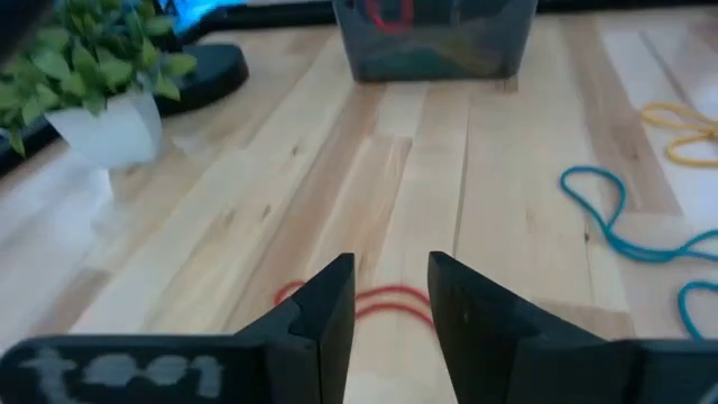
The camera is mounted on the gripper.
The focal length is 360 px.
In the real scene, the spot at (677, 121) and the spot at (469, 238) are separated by 0.209 m, point to point.
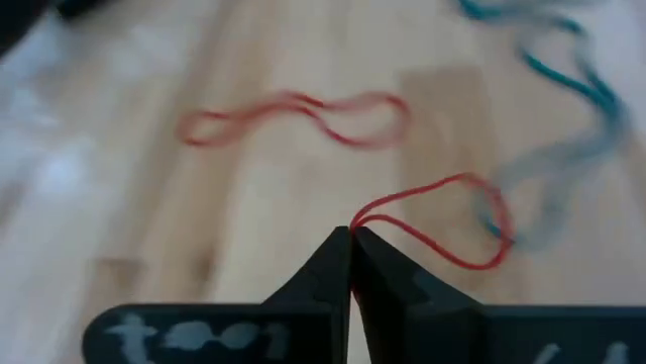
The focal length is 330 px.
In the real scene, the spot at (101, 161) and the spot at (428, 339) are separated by 0.257 m, point to point.
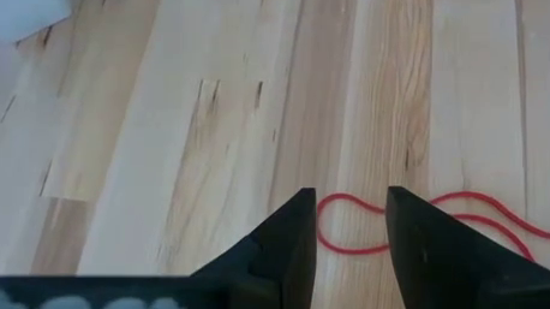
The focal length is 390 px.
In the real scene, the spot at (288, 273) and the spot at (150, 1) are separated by 0.253 m, point to point.
